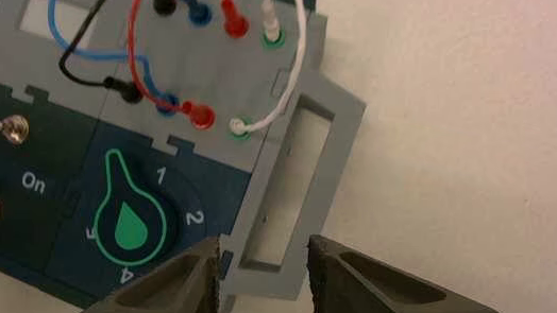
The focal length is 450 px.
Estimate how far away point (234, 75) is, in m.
0.265
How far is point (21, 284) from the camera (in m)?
0.367
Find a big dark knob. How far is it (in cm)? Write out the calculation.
Position in the image: (131, 227)
Endpoints: (96, 236), (148, 191)
Size in pixels = √((148 - 96)² + (236 - 191)²) = 69 px
Physical size ≈ 3.9 cm
Distance = focal length × physical size / size in pixels = 450 × 3.9 / 69 = 25.4 cm
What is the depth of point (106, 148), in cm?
27.3
